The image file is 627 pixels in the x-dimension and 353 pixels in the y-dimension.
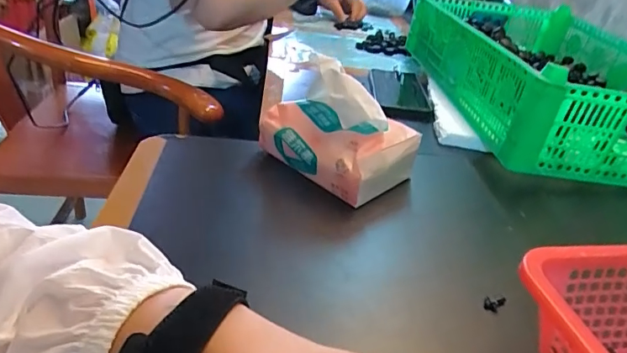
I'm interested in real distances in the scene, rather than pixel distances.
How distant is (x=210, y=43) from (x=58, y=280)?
0.800 metres

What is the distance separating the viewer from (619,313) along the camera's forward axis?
301 mm

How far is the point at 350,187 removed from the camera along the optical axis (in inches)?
16.45

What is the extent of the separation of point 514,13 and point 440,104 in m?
0.369

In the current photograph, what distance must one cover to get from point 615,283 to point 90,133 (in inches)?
43.66

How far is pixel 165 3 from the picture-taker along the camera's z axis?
2.654 ft

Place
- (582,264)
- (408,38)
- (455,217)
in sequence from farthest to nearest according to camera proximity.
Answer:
1. (408,38)
2. (455,217)
3. (582,264)

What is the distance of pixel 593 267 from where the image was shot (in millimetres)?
287

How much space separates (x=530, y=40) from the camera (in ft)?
2.968

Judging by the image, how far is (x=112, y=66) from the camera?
0.763m

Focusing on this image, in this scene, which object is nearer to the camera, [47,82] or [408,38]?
[408,38]

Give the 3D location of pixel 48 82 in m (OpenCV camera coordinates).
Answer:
(-0.923, -0.326, 1.632)

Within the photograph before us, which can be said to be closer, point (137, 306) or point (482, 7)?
point (137, 306)

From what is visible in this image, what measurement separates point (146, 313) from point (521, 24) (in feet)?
2.928

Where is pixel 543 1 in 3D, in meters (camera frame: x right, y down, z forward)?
(0.541, -0.412, 1.103)

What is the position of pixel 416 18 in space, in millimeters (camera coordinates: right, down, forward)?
(190, -291, 866)

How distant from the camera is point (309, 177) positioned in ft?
1.477

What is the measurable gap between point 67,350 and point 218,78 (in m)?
0.812

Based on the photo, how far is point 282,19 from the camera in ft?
3.146

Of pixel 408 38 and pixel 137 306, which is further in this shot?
pixel 408 38

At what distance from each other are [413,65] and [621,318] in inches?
25.60

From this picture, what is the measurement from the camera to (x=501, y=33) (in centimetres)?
76.3

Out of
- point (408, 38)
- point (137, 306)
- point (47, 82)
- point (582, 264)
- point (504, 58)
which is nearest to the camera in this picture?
point (137, 306)
